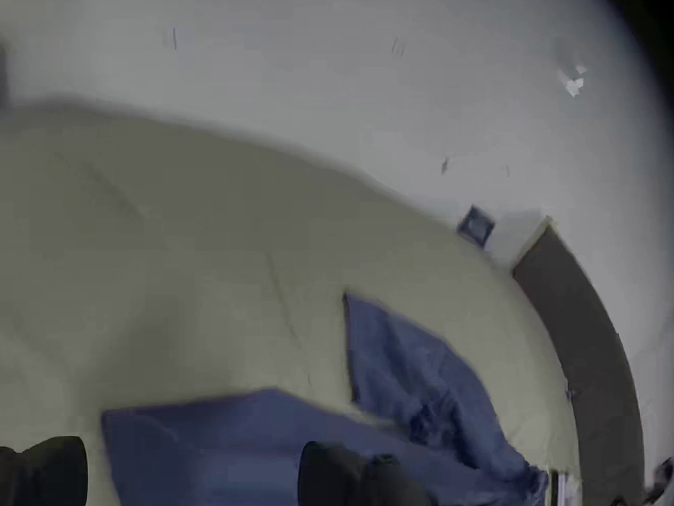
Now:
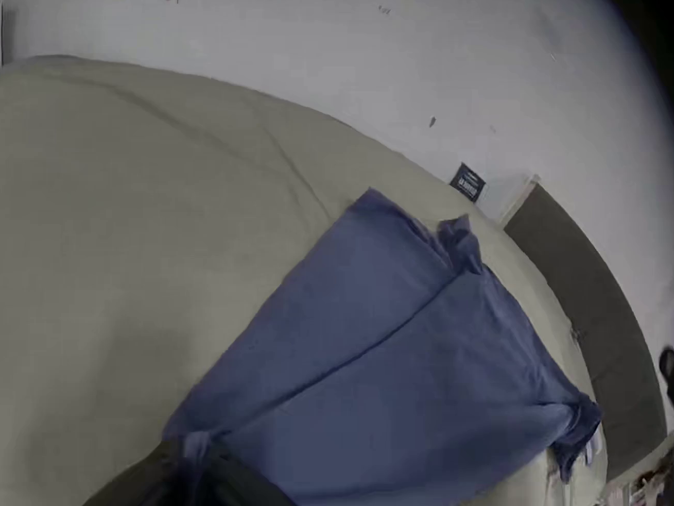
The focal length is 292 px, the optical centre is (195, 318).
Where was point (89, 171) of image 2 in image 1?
[62, 367]
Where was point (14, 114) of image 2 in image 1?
out of view
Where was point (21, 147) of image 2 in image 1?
out of view
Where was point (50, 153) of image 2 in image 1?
[18, 322]
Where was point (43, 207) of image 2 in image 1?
[25, 432]
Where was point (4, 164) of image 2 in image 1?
out of view
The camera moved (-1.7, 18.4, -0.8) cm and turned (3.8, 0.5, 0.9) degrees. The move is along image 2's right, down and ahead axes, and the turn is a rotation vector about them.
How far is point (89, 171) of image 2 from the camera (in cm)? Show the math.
Same point in image 1: (62, 367)
Lens distortion: too large to triangulate
Estimated depth ≈ 22.4 cm
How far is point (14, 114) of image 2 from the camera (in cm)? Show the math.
Same point in image 1: out of view, so can't triangulate
Estimated depth ≈ 29.6 cm
